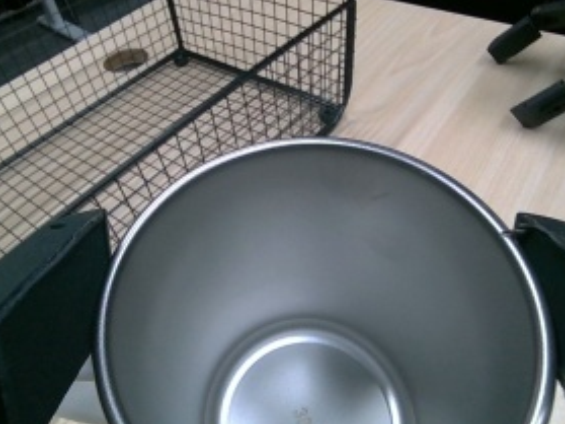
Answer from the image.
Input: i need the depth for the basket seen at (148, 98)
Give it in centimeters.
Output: Around 41.5 centimeters
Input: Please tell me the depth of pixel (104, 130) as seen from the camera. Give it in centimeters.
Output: Around 38.6 centimeters
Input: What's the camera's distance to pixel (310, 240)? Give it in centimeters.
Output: Around 11.6 centimeters
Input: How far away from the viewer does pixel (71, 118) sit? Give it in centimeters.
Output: Around 39.5 centimeters
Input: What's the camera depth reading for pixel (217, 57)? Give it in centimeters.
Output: Around 45.5 centimeters
